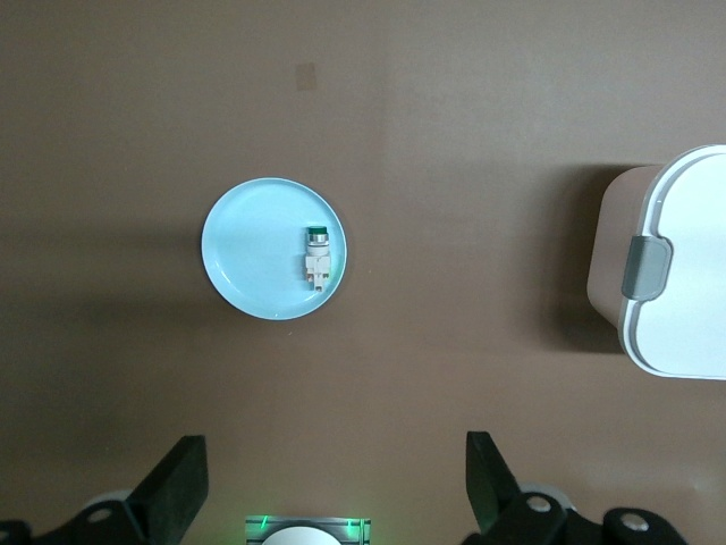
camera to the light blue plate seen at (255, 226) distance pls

22.4 in

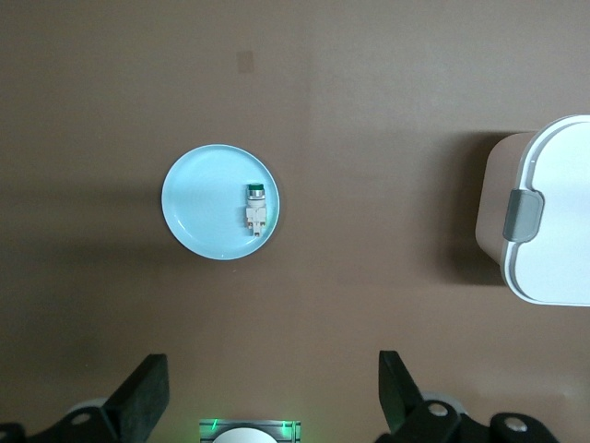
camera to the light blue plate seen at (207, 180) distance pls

22.3 in

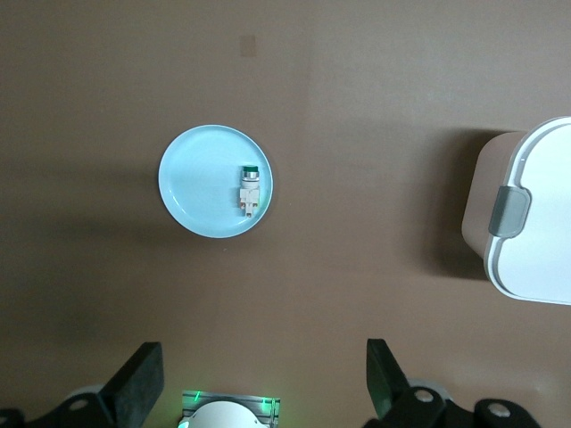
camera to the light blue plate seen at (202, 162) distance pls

22.2 in

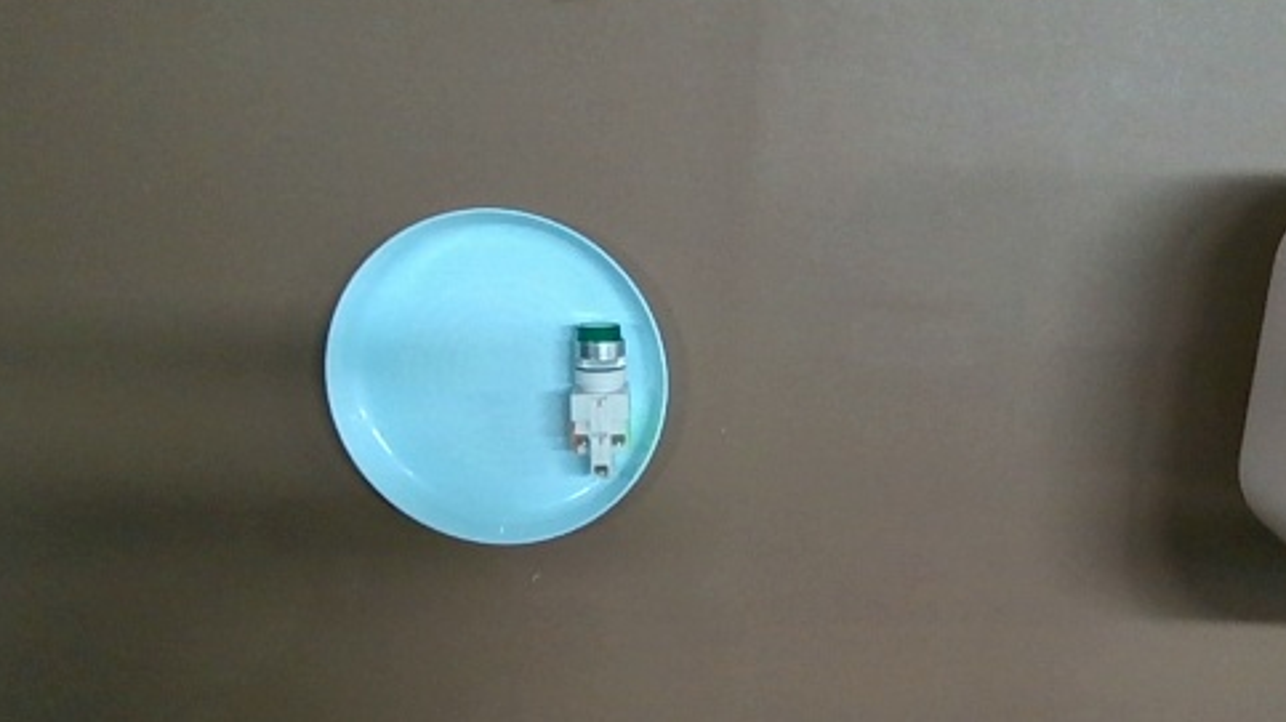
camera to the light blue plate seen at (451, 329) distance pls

22.3 in

